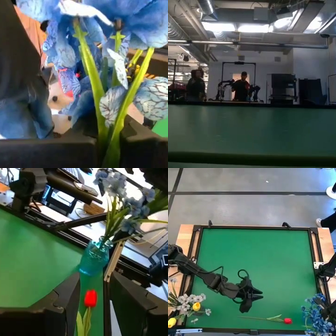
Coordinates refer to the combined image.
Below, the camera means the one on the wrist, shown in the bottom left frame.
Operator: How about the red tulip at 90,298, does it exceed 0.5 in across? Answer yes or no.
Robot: yes
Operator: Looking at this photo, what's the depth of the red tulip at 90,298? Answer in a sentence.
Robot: The depth of the red tulip at 90,298 is 38.4 cm.
